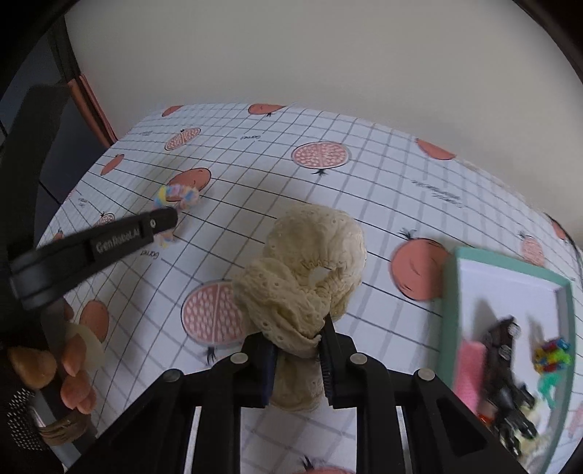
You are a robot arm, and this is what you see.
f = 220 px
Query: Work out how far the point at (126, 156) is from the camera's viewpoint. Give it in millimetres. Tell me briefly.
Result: In this image, the depth of the point at (126, 156) is roughly 336 millimetres.
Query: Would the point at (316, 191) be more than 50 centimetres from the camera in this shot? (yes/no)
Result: No
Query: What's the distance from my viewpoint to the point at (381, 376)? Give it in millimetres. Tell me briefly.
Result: Looking through the camera, the point at (381, 376) is about 67 millimetres away.
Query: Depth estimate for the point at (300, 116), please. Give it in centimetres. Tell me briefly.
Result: The point at (300, 116) sits 31.0 centimetres from the camera.
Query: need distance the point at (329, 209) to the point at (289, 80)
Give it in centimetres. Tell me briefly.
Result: The distance from the point at (329, 209) to the point at (289, 80) is 34.6 centimetres.
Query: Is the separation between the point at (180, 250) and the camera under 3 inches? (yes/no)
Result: No
